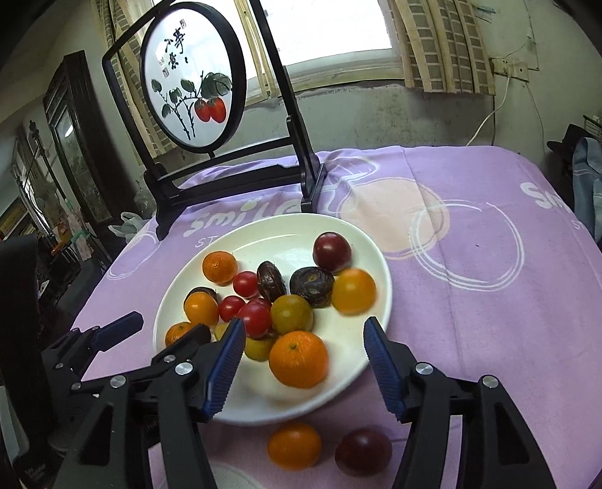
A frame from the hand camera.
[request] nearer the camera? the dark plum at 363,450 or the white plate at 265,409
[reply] the dark plum
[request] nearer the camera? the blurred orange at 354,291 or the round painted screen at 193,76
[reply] the blurred orange
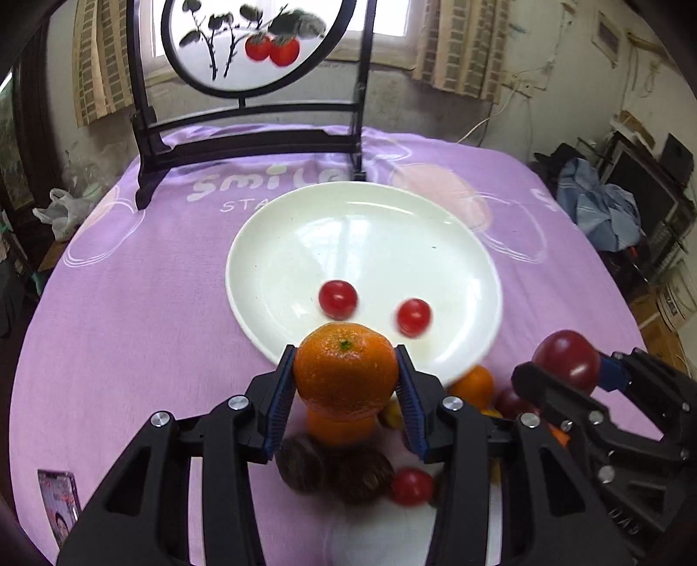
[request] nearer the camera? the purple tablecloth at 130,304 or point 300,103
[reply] the purple tablecloth at 130,304
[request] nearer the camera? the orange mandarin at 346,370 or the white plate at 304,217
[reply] the orange mandarin
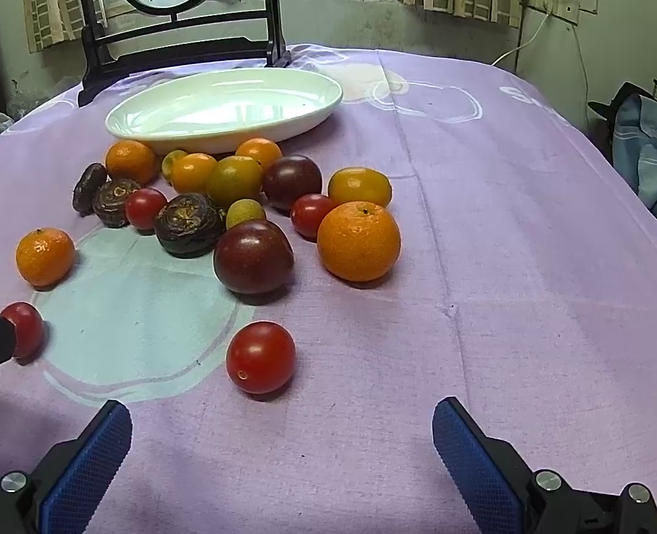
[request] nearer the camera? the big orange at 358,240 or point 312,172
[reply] the big orange at 358,240
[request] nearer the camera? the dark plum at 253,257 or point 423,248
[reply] the dark plum at 253,257
